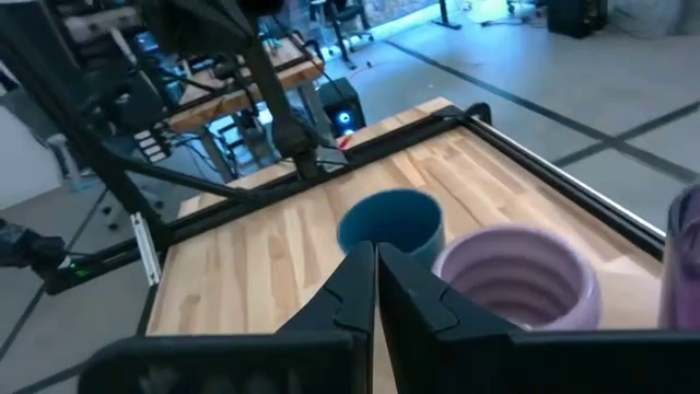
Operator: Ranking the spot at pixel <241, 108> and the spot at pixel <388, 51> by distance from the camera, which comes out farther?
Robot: the spot at pixel <388, 51>
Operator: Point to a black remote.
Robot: not in this picture
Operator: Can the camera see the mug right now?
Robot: yes
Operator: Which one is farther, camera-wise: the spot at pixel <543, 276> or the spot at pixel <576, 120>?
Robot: the spot at pixel <576, 120>
